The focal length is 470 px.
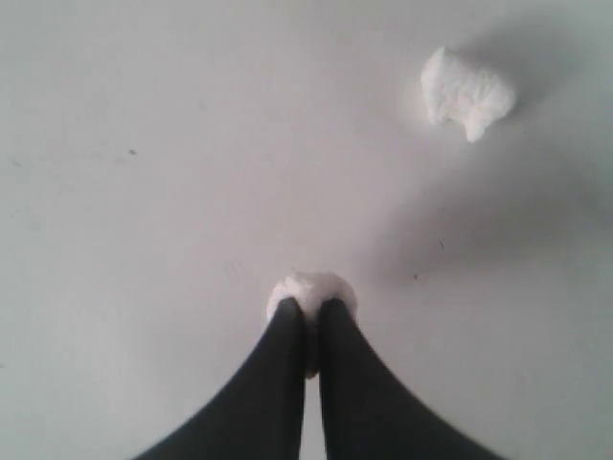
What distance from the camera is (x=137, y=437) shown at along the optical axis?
15.1 centimetres

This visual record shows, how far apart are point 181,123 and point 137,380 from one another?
3.34 inches

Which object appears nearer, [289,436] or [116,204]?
[289,436]

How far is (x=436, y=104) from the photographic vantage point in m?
0.141

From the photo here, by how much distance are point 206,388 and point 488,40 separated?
0.146 m

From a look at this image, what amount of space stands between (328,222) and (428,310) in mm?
43

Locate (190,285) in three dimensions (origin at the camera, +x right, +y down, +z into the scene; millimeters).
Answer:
(-38, 25, 155)

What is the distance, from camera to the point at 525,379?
0.497 ft

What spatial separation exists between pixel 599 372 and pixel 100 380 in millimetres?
159

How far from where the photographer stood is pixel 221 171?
6.19 inches

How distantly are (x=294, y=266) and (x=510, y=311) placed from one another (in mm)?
71

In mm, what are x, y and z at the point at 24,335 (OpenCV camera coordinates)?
(-90, 41, 152)

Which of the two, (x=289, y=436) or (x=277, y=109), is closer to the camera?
(x=289, y=436)

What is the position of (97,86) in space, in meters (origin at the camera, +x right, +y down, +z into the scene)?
(-0.069, -0.041, 0.158)

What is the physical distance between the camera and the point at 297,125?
0.516 feet

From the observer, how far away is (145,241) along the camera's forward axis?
0.509 feet

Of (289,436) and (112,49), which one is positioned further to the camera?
(112,49)

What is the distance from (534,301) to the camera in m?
0.153

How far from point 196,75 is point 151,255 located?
0.203 feet

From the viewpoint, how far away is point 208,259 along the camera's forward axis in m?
0.155

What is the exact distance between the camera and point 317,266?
6.03 inches
